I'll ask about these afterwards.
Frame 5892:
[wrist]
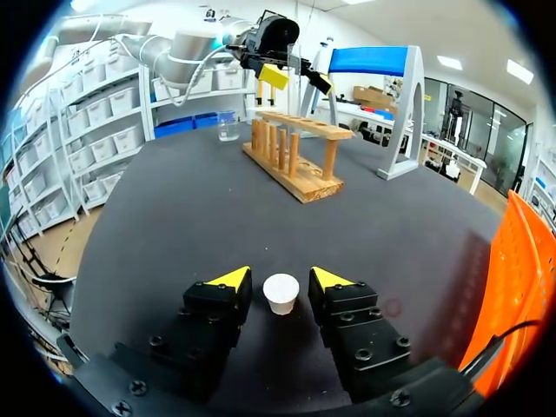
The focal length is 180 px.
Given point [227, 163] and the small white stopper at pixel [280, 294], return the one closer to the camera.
Should be the small white stopper at pixel [280, 294].
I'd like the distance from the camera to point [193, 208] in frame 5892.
That's 0.209 metres.
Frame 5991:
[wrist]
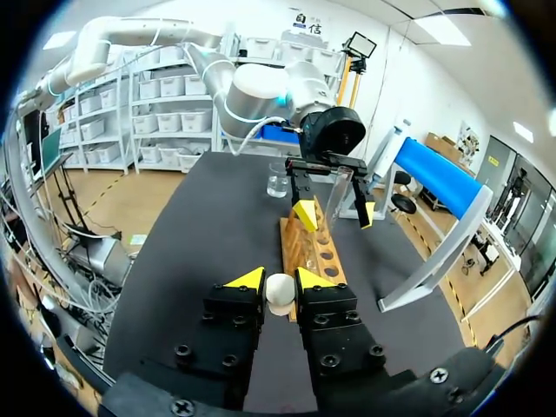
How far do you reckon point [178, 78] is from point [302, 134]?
About 1.958 metres, straight-line.
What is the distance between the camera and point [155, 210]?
Roughly 1.429 metres from the viewpoint.
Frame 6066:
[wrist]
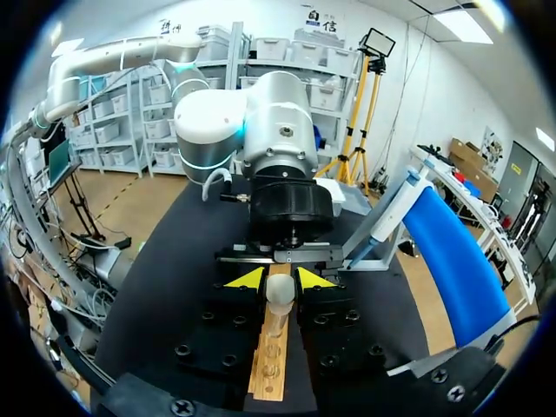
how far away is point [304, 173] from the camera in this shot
It's roughly 0.207 metres from the lens.
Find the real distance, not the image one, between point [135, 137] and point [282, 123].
Roughly 2.650 metres in a straight line.
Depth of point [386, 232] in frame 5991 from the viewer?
Somewhere near 0.464 metres.
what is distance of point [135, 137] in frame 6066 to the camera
Close to 1.779 metres.
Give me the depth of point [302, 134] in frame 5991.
0.286 metres.
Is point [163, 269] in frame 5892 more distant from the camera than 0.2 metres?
nope
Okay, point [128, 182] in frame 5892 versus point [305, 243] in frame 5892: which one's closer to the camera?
That would be point [305, 243] in frame 5892.
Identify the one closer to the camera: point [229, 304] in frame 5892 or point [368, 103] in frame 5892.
Point [229, 304] in frame 5892 is closer to the camera.
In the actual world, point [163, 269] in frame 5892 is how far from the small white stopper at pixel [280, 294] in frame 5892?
Straight line: 0.113 metres.
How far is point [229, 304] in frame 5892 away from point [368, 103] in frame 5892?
3.678 metres or so.
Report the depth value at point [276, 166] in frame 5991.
0.518 metres or so.
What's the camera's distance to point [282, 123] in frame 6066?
Its depth is about 0.199 metres.
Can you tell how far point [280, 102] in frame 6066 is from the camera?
0.214 metres, roughly.
